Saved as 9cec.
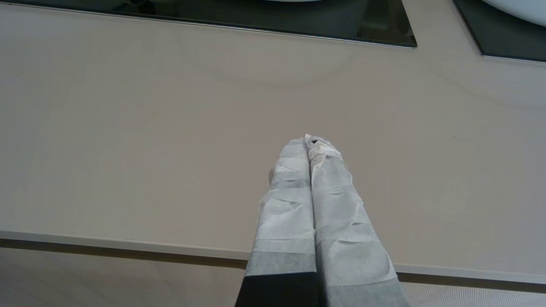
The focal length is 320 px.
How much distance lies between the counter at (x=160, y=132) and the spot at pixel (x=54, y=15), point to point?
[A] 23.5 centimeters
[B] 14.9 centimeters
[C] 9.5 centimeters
A
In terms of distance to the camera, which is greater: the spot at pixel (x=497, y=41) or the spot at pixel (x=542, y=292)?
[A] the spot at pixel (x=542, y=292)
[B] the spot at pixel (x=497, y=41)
B
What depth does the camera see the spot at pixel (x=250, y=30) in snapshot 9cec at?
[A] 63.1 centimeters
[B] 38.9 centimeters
B
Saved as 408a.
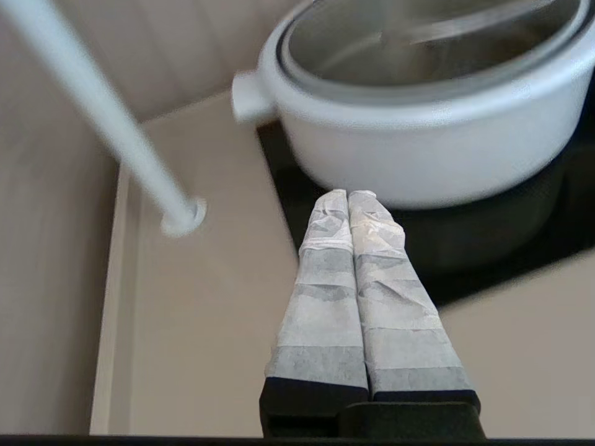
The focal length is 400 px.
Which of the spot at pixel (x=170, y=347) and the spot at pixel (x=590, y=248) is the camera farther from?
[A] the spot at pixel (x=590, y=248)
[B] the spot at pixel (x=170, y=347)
B
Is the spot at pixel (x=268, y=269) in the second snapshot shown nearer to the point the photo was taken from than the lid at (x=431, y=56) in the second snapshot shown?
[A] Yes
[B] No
A
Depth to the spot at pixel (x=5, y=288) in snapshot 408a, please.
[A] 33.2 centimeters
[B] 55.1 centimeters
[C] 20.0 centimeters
A
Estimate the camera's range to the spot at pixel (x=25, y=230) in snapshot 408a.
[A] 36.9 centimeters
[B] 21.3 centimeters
A
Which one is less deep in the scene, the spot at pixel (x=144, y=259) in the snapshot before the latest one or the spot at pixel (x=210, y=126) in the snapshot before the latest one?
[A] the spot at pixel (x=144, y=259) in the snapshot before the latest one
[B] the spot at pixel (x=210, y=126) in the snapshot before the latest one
A
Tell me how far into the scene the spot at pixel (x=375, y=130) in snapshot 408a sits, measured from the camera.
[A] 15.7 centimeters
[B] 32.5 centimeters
B
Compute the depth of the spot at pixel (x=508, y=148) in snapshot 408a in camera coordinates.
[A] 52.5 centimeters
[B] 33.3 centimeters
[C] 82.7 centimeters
B
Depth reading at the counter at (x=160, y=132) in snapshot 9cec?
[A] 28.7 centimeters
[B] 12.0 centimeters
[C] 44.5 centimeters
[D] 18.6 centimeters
A
